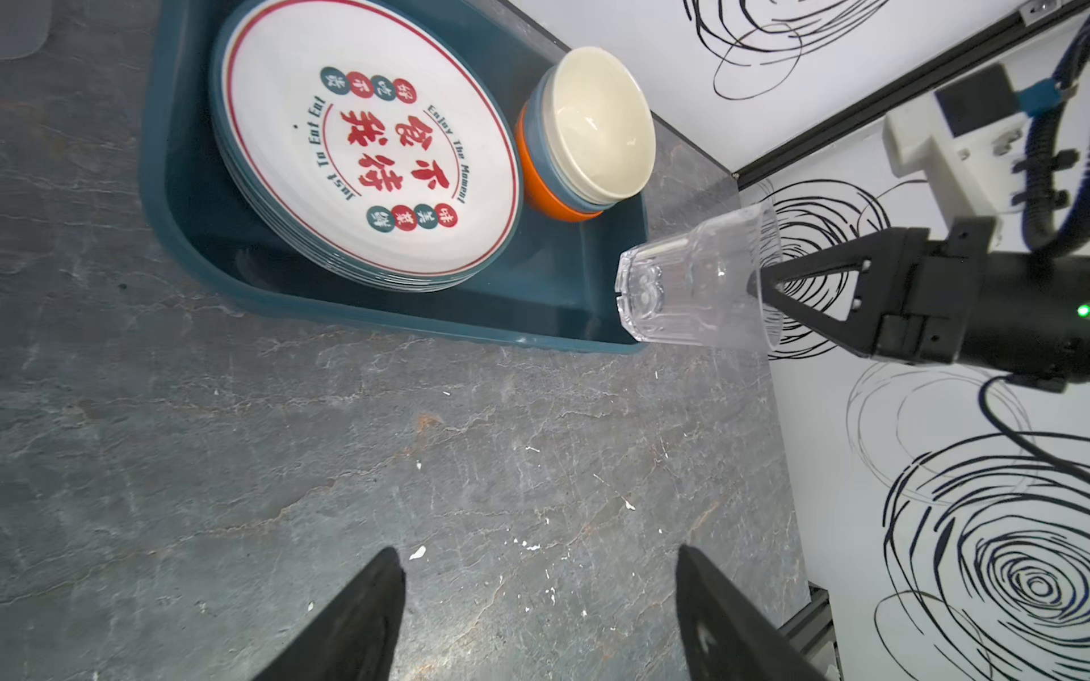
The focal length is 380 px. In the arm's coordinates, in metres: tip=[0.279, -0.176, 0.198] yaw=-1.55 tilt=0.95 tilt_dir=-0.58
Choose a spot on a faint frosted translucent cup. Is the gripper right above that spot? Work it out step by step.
Faint frosted translucent cup: at (687, 301)
Spot straight below the gripper: (347, 502)
Offset right in the image ≈ 0.150 m
Offset up in the image ≈ 0.113 m
Image right, in the arm's axes = (cos(yaw), sin(yaw)) = (cos(-1.55), sin(-1.55)) = (0.021, -1.000)
Image up, in the arm's axes = (-sin(yaw), cos(yaw)) = (1.000, 0.021)
Move = offset right * image right + offset up * image up = 0.150 * (0.021, -1.000) + 0.113 * (1.000, 0.021) = (0.116, -0.148) m
Goal = tip + move = (0.279, -0.176) + (0.116, -0.148) = (0.395, -0.324) m
Length of the move = sqrt(0.116^2 + (-0.148)^2) = 0.188 m
Lined up (within 0.02 m)? 0.188 >= 0.02, so no
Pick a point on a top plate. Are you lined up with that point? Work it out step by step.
Top plate: at (369, 135)
Spot straight below the gripper: (347, 502)
Offset right in the image ≈ -0.019 m, after correcting for the viewing angle (in raw pixels, the point is right of the landing spot)
Offset up in the image ≈ 0.229 m
Image right, in the arm's axes = (cos(yaw), sin(yaw)) = (cos(-1.55), sin(-1.55)) = (0.021, -1.000)
Image up, in the arm's axes = (-sin(yaw), cos(yaw)) = (1.000, 0.021)
Move = offset right * image right + offset up * image up = -0.019 * (0.021, -1.000) + 0.229 * (1.000, 0.021) = (0.229, 0.024) m
Goal = tip + move = (0.279, -0.176) + (0.229, 0.024) = (0.508, -0.152) m
Length of the move = sqrt(0.229^2 + 0.024^2) = 0.230 m
Lined up (within 0.02 m)? 0.230 >= 0.02, so no
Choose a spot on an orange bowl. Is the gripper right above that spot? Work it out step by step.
Orange bowl: at (543, 200)
Spot straight below the gripper: (347, 502)
Offset right in the image ≈ 0.121 m
Offset up in the image ≈ 0.230 m
Image right, in the arm's axes = (cos(yaw), sin(yaw)) = (cos(-1.55), sin(-1.55)) = (0.021, -1.000)
Image up, in the arm's axes = (-sin(yaw), cos(yaw)) = (1.000, 0.021)
Move = offset right * image right + offset up * image up = 0.121 * (0.021, -1.000) + 0.230 * (1.000, 0.021) = (0.233, -0.116) m
Goal = tip + move = (0.279, -0.176) + (0.233, -0.116) = (0.512, -0.292) m
Length of the move = sqrt(0.233^2 + (-0.116)^2) = 0.260 m
Lined up (within 0.02 m)? 0.260 >= 0.02, so no
